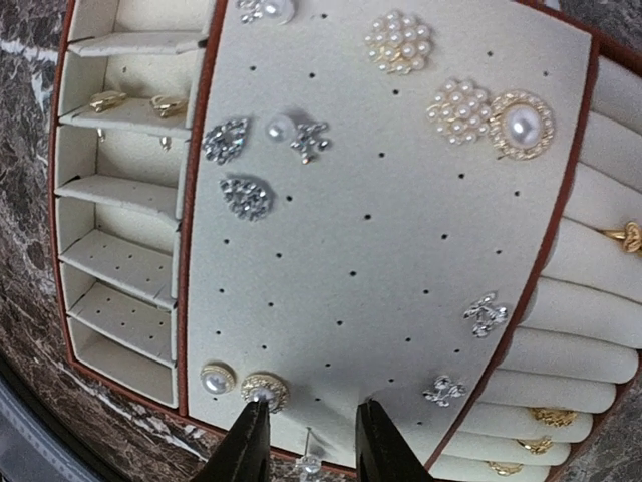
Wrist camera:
| pixel (534, 95) z distance from camera | 6 centimetres |
| depth at pixel (79, 234) | 11 centimetres |
| pixel (392, 140) camera range | 7 centimetres |
| Euclidean distance pixel (534, 95) to pixel (342, 438) | 11 centimetres |
| estimated depth of pixel (291, 471) | 14 centimetres |
| pixel (442, 64) observed depth | 6 centimetres |
| estimated depth of pixel (342, 438) | 10 centimetres |
